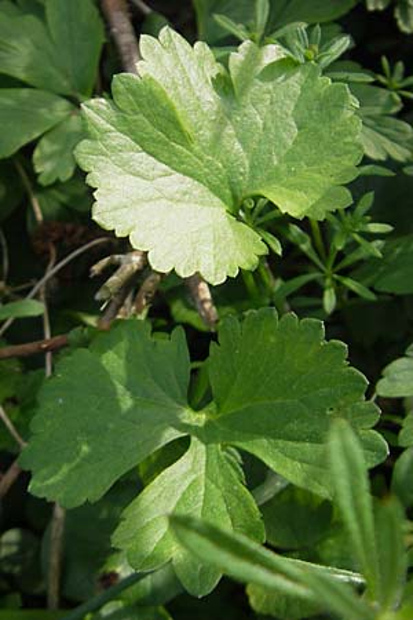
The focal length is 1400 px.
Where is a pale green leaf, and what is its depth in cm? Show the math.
Pixel: (215, 152)
Edges: (88, 179), (355, 119)
Size in the image = √((355 - 88)² + (179 - 119)²) = 274 px
Actual size ≈ 5.6 cm
Distance = focal length × actual size / size in the image = 1400 × 5.6 / 274 = 28.6 cm
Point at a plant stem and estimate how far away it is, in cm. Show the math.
Pixel: (55, 557)
Edges: (53, 608), (58, 504)
Size in the image = √((58 - 53)² + (608 - 504)²) = 104 px
Actual size ≈ 2.4 cm
Distance = focal length × actual size / size in the image = 1400 × 2.4 / 104 = 32.3 cm
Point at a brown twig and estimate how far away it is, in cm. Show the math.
Pixel: (29, 192)
Edges: (17, 160), (41, 222)
Size in the image = √((41 - 17)² + (222 - 160)²) = 66 px
Actual size ≈ 1.7 cm
Distance = focal length × actual size / size in the image = 1400 × 1.7 / 66 = 36.1 cm
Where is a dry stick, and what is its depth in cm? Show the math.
Pixel: (203, 301)
Edges: (193, 276), (215, 328)
Size in the image = √((215 - 193)² + (328 - 276)²) = 56 px
Actual size ≈ 1.3 cm
Distance = focal length × actual size / size in the image = 1400 × 1.3 / 56 = 32.5 cm
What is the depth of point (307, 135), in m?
0.286
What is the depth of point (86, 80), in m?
0.343
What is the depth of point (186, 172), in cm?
28.6
